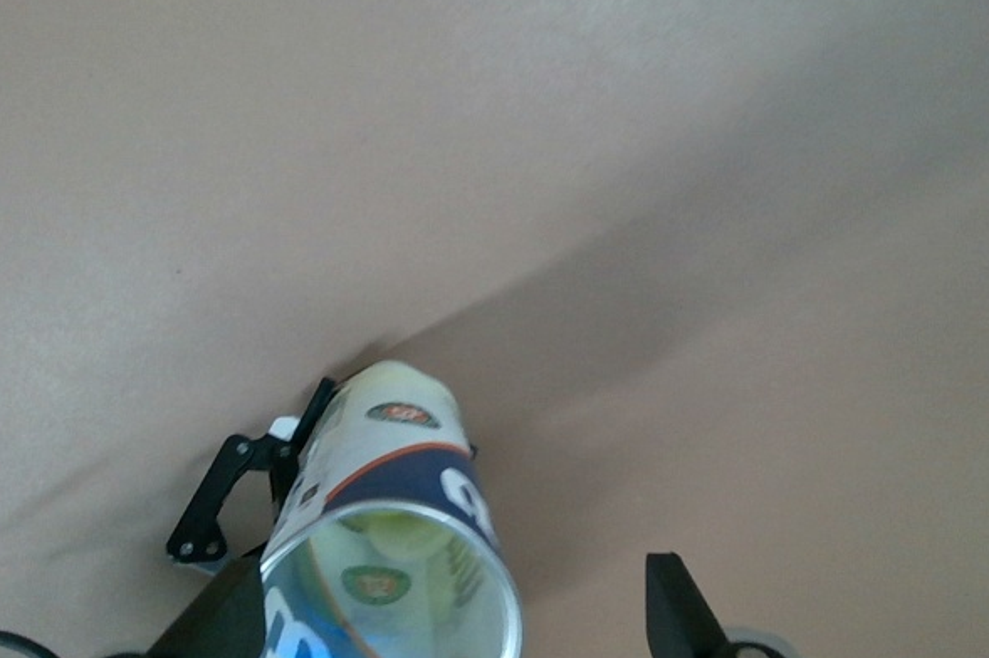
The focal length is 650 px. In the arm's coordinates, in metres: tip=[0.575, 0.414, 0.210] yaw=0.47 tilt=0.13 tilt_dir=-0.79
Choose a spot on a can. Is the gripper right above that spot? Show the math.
Can: pixel (392, 608)
Spot straight below the gripper: (457, 506)
Error right in the picture ≈ -0.026 m
Error up in the picture ≈ -0.058 m
Picture right, in the arm's axes = (cos(yaw), sin(yaw)) = (cos(0.47), sin(0.47)) = (0.892, 0.453)
Picture up, in the arm's axes = (-sin(yaw), cos(yaw)) = (-0.453, 0.892)
Move = error right · picture right + error up · picture up = -0.026 · (0.892, 0.453) + (-0.058) · (-0.453, 0.892) = (0.003, -0.064) m
Target = tip + move = (0.575, 0.414) + (0.003, -0.064) = (0.578, 0.350) m
Distance to move = √(0.003² + (-0.064)²) = 0.064 m
Lined up (within 0.02 m)? 0.064 ≥ 0.02, so no
